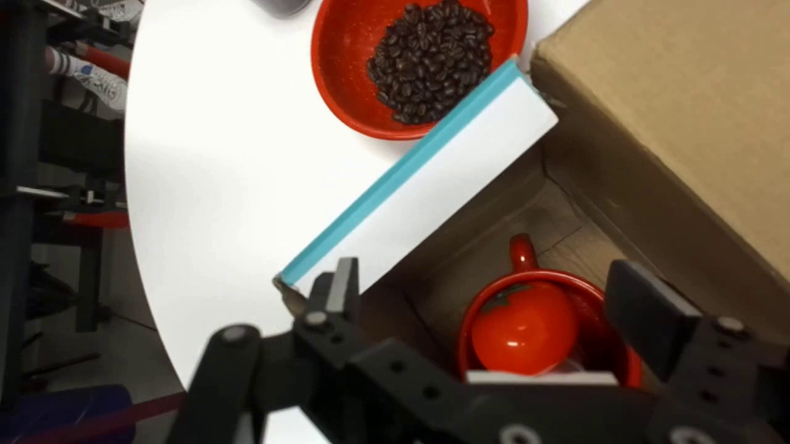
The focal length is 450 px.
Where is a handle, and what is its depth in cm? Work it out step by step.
Position in the image: (522, 251)
Opposite edges: (519, 233), (525, 270)
Apparent span = √((525 - 519)² + (270 - 233)²) = 37 px
Real span ≈ 2.3 cm
Distance = focal length × real span / apparent span = 450 × 2.3 / 37 = 28.0 cm
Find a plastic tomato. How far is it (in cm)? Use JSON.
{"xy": [524, 330], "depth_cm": 22.9}
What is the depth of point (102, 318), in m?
1.46
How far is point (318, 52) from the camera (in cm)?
34.8
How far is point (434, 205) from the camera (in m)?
0.20
